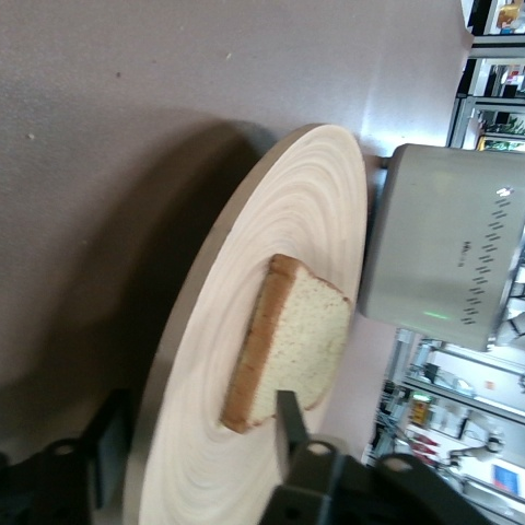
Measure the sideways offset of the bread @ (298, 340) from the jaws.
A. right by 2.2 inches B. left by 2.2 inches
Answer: A
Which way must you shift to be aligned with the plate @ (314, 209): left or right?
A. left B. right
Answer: B
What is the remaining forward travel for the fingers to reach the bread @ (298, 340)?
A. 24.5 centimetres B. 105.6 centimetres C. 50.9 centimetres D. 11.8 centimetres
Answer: D
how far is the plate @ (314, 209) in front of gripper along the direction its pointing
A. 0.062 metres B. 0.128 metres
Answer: B
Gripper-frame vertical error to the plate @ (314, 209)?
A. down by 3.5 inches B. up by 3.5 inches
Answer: B
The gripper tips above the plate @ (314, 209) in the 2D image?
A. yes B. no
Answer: B
